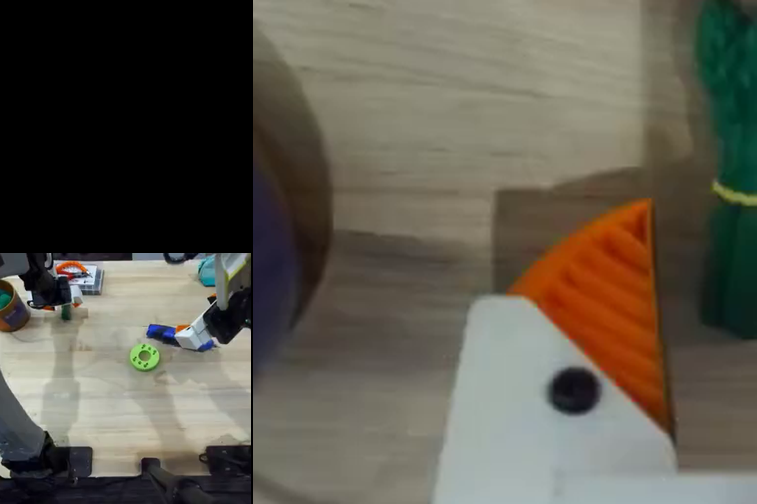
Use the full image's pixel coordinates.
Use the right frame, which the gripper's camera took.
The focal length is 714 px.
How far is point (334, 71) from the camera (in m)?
0.185
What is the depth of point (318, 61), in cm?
18.4
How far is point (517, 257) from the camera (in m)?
0.201
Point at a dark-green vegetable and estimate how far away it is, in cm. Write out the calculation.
Position in the image: (751, 185)
Opposite edges: (754, 7), (754, 338)
Size in the image = 338 - 7 = 331 px
Real size ≈ 8.9 cm
Depth = focal length · real size / size in the image = 714 · 8.9 / 331 = 19.2 cm
